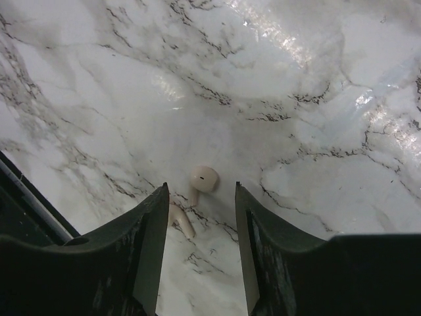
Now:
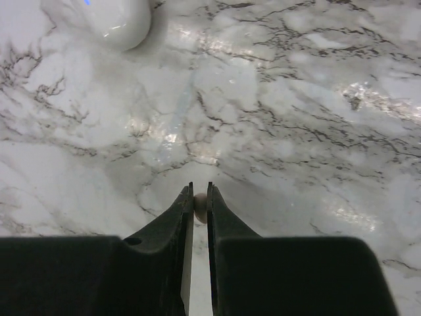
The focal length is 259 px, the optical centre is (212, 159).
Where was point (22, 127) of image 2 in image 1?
[136, 37]
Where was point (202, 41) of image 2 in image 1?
out of view
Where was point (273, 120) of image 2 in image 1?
out of view
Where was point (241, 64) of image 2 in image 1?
out of view
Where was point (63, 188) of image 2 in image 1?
[161, 130]
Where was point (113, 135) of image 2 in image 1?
[265, 88]
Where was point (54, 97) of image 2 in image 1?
[201, 11]
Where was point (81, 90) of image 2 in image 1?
[246, 15]
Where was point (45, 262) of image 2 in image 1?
on the gripper
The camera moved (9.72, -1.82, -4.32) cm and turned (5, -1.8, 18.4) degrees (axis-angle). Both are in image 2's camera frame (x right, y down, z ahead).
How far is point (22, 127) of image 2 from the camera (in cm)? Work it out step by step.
In image 1: (136, 37)
Lens distortion: small
Corrected for the turn = (136, 37) rotated by (-5, 1.8, -18.4) degrees = (117, 92)
Shift in x = 117 - 22 = 95 px
Pixels from centre = 117 - 212 = -95 px
Depth = (focal length · move right - pixels from centre · move ahead) / shift = (259 · 9.72 - (-95) · (-4.32)) / 95 = (2517.48 - 410.4) / 95 = 2107.08 / 95 = 22.2 cm
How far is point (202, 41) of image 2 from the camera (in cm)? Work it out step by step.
In image 1: out of view, so can't triangulate
Estimated depth ≈ 15.9 cm
